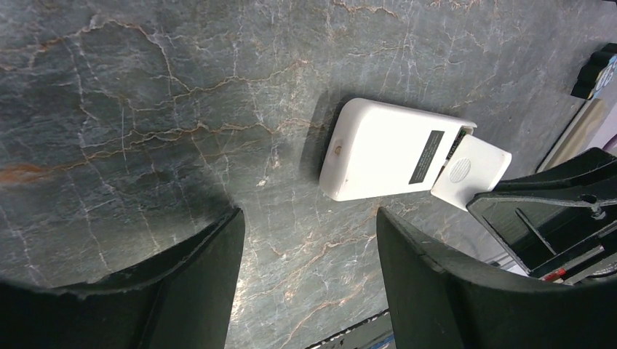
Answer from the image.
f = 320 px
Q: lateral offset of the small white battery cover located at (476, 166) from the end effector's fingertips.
Right by 11.1 centimeters
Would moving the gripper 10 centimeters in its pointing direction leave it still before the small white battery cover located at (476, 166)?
No
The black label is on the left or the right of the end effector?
Right
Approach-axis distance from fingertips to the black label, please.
Roughly 5.9 centimeters
